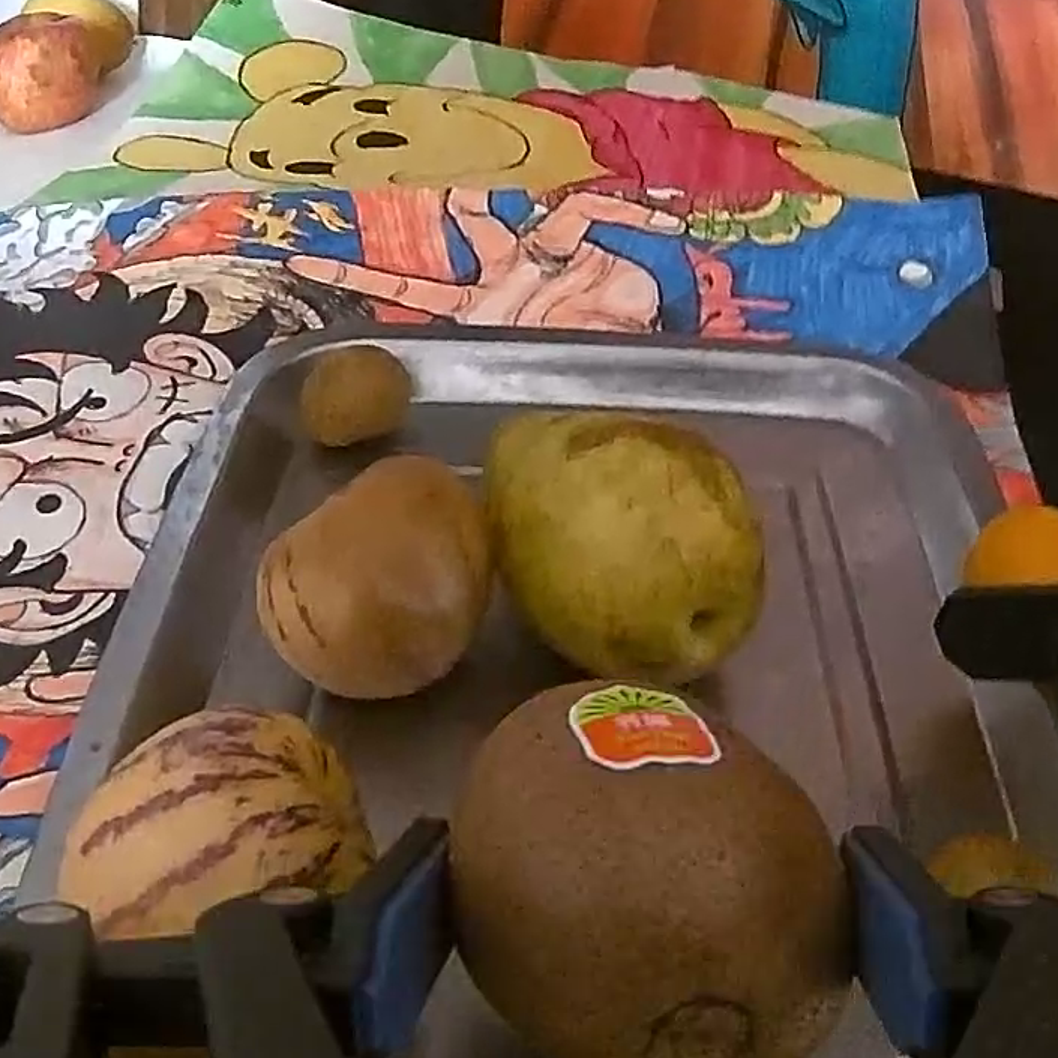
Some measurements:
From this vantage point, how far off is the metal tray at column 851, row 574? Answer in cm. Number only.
26.7
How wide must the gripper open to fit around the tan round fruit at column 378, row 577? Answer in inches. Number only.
1.9
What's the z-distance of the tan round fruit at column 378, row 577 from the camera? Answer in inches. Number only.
7.9
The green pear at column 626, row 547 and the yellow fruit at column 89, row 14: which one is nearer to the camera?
green pear
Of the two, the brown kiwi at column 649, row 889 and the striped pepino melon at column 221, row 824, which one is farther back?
striped pepino melon
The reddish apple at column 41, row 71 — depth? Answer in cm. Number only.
42.2
